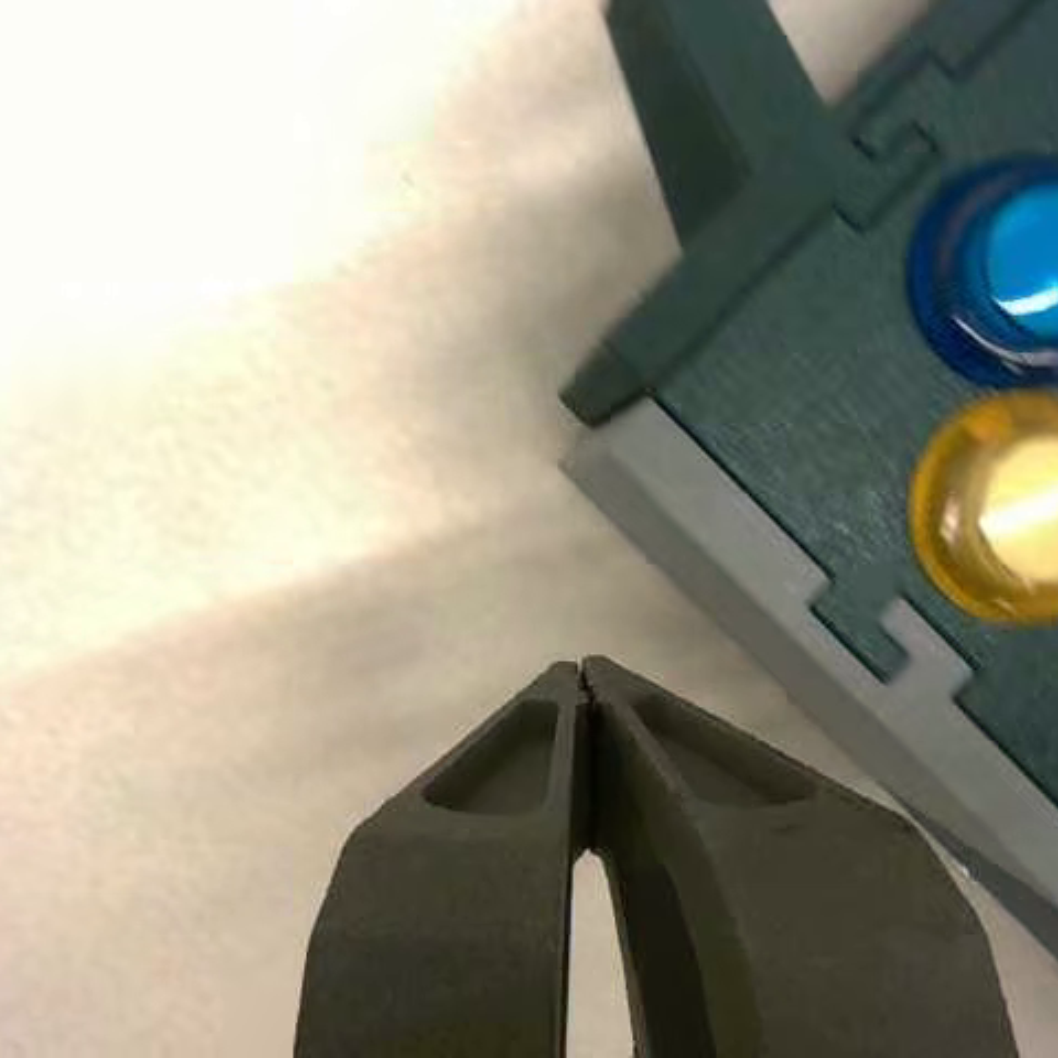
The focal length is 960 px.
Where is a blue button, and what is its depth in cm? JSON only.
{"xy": [1019, 270], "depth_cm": 13.1}
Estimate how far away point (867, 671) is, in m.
0.142
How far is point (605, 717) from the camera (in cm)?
11.6
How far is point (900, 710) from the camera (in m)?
0.142
